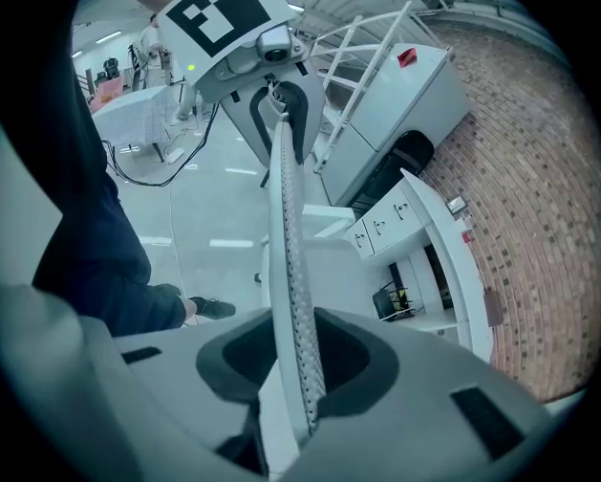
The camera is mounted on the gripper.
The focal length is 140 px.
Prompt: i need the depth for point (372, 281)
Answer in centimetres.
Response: Estimated at 117.1 centimetres.

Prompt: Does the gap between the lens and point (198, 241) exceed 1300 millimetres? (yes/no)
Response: No

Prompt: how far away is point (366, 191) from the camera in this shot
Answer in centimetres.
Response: 109.7 centimetres from the camera.

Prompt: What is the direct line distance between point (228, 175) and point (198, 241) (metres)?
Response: About 0.682 metres apart.

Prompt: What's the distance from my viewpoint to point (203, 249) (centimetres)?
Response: Around 81.0 centimetres.

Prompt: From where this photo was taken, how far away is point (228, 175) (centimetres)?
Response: About 115.0 centimetres from the camera.

